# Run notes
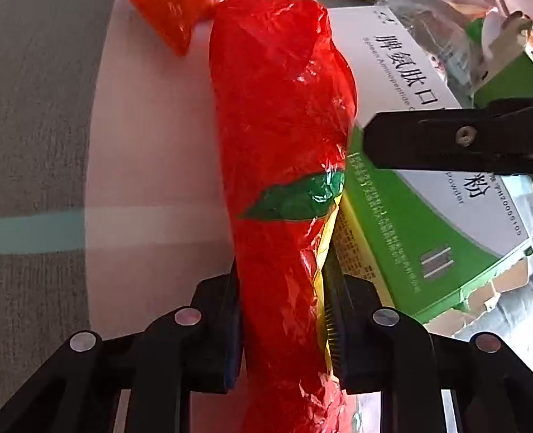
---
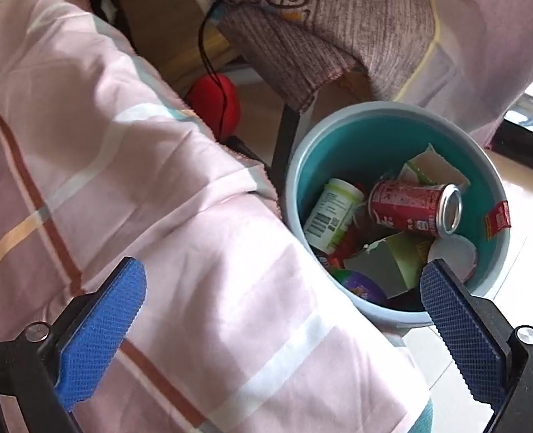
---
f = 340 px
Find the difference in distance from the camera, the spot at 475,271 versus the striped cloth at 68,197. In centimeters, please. About 6.9 centimeters further away.
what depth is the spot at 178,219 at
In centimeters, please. I'd estimate 20.1 centimeters.
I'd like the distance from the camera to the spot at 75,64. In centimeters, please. Somewhere near 24.0 centimeters.
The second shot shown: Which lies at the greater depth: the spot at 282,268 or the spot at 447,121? The more distant is the spot at 447,121.
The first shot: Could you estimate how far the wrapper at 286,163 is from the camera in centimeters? Its depth is about 9.1 centimeters.
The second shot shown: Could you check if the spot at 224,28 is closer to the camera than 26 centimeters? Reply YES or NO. NO
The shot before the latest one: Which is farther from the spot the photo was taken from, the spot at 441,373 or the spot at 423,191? Probably the spot at 423,191.
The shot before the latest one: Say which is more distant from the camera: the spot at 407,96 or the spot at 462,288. I'd go with the spot at 407,96.
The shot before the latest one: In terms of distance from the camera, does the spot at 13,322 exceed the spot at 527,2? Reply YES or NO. NO
